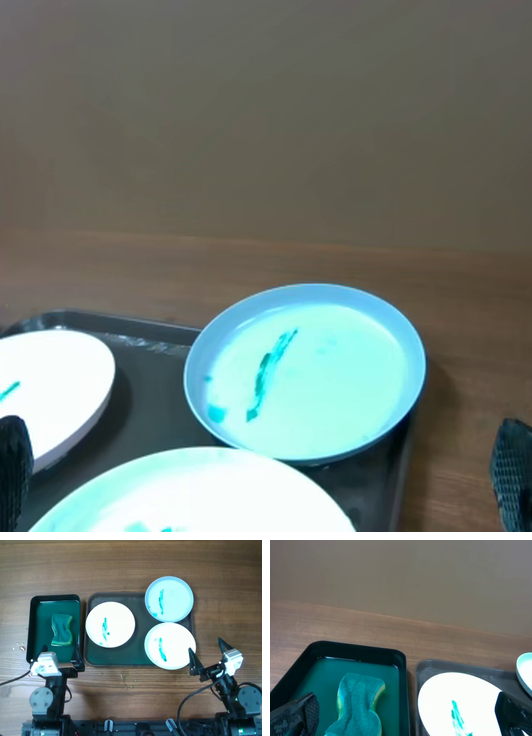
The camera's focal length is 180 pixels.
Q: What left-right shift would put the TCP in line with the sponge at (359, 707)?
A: 66 mm to the left.
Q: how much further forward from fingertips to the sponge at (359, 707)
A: About 109 mm.
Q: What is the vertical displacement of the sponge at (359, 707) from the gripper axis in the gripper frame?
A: 123 mm down.
